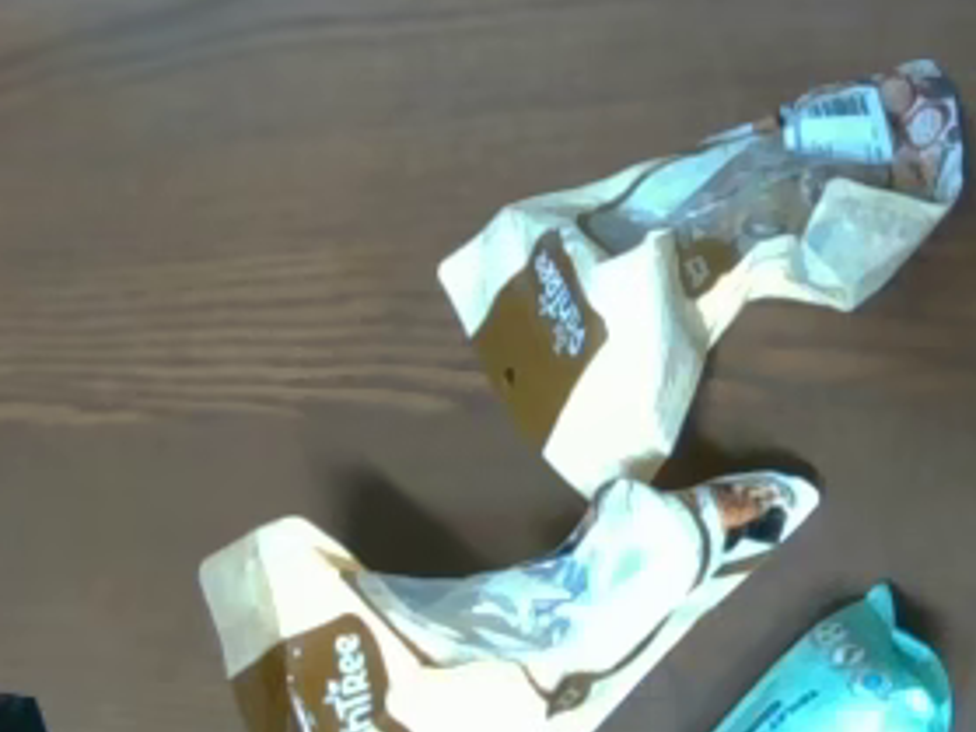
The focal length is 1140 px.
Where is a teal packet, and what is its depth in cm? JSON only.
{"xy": [837, 726], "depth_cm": 35.2}
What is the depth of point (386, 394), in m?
0.50
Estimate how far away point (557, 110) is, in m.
0.52
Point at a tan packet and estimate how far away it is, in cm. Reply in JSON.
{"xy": [603, 278], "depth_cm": 41.9}
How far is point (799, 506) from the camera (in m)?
0.42
